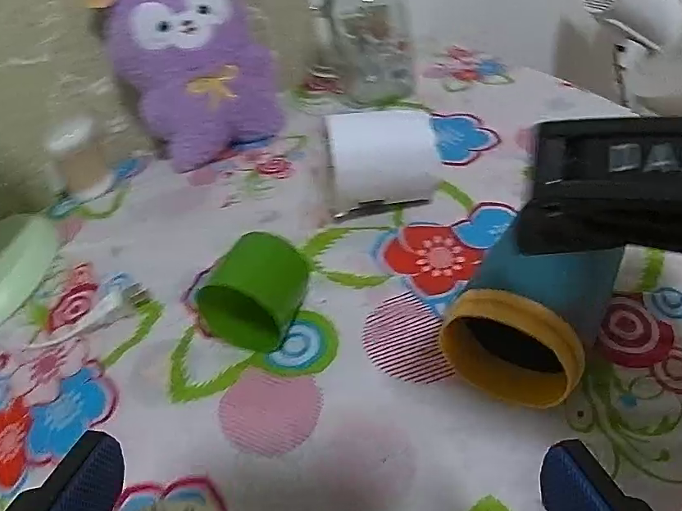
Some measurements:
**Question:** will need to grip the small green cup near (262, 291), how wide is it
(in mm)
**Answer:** about 49 millimetres

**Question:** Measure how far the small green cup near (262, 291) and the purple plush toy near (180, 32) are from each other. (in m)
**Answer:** about 0.286 metres

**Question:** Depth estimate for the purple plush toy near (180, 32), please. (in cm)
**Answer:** about 39.1 centimetres

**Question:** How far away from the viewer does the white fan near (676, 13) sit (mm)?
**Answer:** about 536 millimetres

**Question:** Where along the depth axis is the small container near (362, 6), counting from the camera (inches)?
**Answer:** about 16.1 inches

